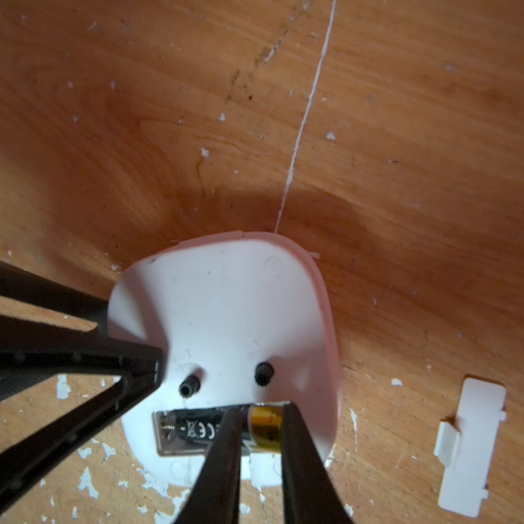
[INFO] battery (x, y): (262, 423)
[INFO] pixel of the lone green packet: Can't see any lone green packet
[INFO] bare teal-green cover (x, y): Not in the image
